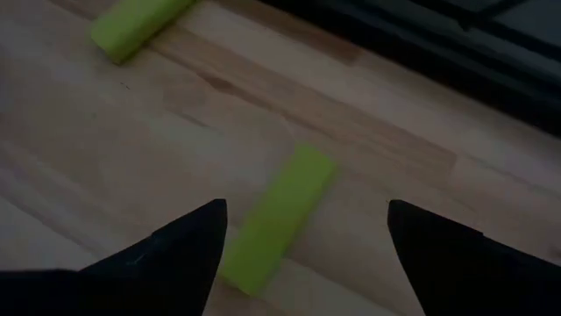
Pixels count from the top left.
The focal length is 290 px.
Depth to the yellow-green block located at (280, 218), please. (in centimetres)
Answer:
Depth: 13.6 cm.
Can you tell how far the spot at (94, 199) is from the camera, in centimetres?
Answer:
The depth is 15.2 cm.
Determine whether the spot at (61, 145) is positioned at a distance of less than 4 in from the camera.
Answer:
nope
